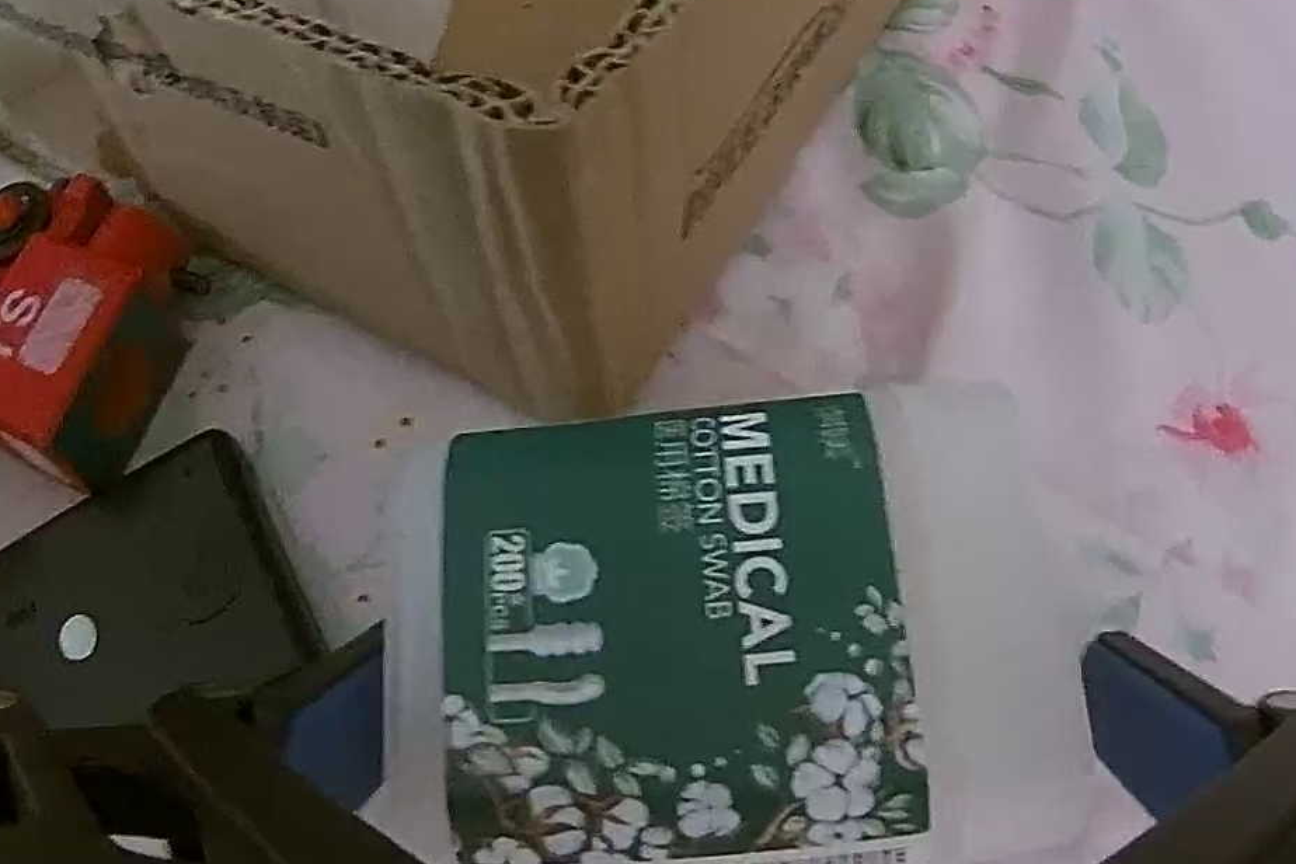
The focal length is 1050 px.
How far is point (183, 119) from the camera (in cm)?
13.6
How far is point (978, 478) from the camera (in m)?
0.12
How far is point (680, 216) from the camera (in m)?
0.15
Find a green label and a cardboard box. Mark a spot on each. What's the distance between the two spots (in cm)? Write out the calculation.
Green label: at (673, 603), depth ≈ 11.2 cm
Cardboard box: at (526, 211), depth ≈ 11.6 cm
Gap in the image plane ≈ 4.7 cm
Depth gap = 11.6 − 11.2 = 0.4 cm
Total distance = √(gap in the image plane² + depth gap²) = √(4.7² + 0.4²) = 4.7 cm
